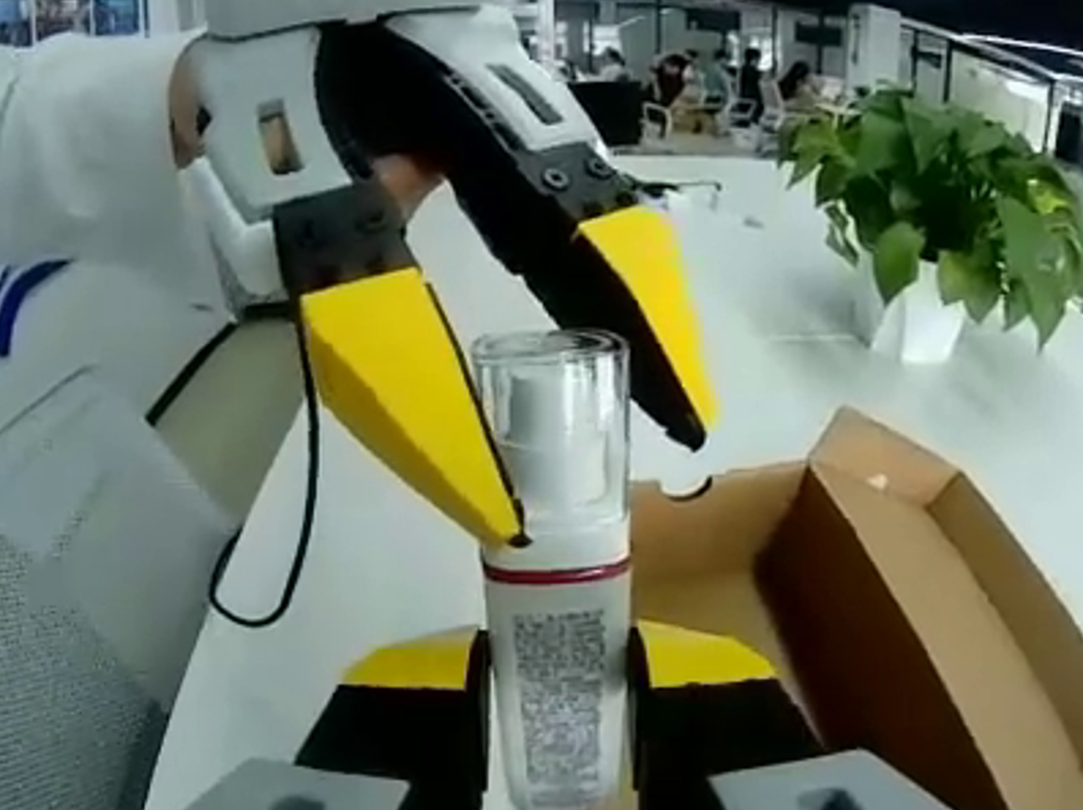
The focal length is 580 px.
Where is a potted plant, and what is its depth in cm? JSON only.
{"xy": [967, 216], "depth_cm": 42.2}
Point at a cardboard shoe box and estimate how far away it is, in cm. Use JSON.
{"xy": [928, 653], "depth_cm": 19.0}
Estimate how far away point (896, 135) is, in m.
0.42
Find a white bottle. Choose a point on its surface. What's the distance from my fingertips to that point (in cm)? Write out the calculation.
Where the fingertips would meet: pixel (603, 613), depth ≈ 12.8 cm
White bottle: pixel (555, 388), depth ≈ 9.1 cm
Ahead = object depth - fingertip depth = 9.1 - 12.8 = -3.7 cm
Right of the fingertips ≈ -1.1 cm
Down from the fingertips ≈ -5.4 cm
Straight-line distance = √(ahead² + right² + down²) = √((-3.7)² + (-1.1)² + (-5.4)²) = 6.6 cm
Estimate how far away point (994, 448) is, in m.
0.43
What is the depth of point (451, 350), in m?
0.09
